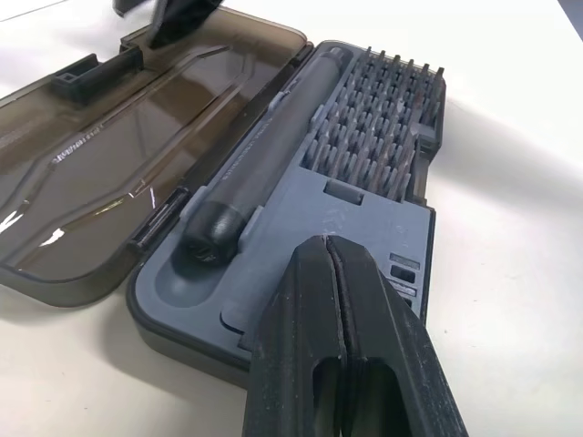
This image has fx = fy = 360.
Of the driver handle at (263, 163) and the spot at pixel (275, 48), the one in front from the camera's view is the driver handle at (263, 163).
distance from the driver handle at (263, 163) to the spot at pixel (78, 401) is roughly 89 mm
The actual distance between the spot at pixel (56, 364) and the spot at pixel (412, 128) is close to 163 mm.
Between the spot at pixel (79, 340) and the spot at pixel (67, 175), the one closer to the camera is the spot at pixel (79, 340).
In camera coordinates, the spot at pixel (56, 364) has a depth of 99 mm.
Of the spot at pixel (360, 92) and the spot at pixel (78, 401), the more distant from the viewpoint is the spot at pixel (360, 92).
